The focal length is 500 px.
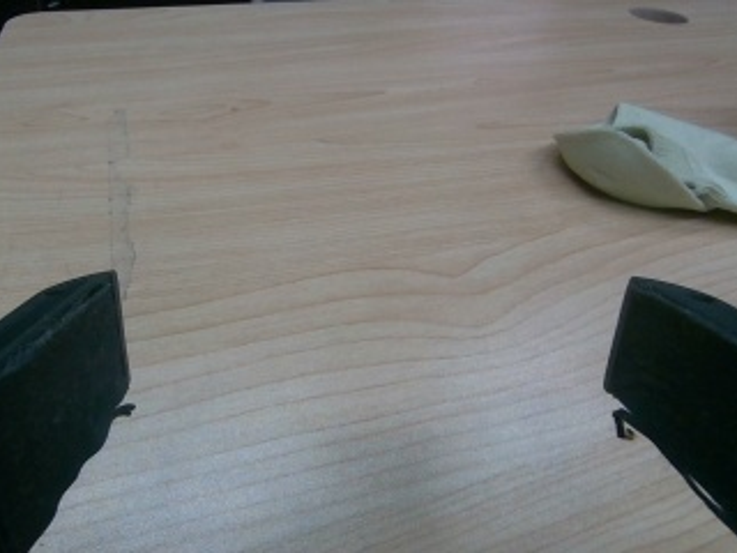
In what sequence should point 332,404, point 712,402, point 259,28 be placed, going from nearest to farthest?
point 712,402, point 332,404, point 259,28

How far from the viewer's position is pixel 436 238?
0.209 m

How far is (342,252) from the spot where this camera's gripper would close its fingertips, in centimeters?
8.5

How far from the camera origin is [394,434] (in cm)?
14.1

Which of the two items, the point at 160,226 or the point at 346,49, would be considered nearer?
the point at 160,226

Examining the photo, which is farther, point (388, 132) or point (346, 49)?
point (346, 49)

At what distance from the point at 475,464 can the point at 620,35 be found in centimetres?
42.7

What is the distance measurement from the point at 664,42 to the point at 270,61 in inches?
12.79

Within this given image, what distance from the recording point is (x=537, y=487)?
13.5 centimetres

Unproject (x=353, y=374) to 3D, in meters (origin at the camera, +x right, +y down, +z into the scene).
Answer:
(-0.005, 0.030, 0.155)

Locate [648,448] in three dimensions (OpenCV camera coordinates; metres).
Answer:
(0.078, 0.048, 0.147)

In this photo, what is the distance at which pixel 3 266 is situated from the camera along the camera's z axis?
17.2 centimetres

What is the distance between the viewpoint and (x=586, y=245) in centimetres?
21.5

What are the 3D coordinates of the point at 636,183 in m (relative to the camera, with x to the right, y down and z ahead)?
(0.117, -0.041, 0.231)

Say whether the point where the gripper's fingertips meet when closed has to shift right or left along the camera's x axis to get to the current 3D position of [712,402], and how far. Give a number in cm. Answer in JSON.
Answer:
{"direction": "right", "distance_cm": 5.0}

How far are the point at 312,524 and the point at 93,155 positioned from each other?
0.663 ft

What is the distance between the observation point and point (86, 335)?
0.234ft

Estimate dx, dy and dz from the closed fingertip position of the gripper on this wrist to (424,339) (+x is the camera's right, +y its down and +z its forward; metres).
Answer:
(0.020, 0.013, 0.054)

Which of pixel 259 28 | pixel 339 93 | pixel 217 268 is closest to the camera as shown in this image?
pixel 217 268

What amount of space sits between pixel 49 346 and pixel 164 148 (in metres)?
0.202

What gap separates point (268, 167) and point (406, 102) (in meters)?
0.110

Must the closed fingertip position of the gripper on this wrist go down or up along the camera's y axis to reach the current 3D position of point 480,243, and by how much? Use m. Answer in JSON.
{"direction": "up", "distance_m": 0.021}

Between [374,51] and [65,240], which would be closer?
[65,240]

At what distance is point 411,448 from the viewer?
0.139 metres

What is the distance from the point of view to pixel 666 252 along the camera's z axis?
8.53 inches

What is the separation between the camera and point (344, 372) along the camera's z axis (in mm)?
155

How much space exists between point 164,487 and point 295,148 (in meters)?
0.177
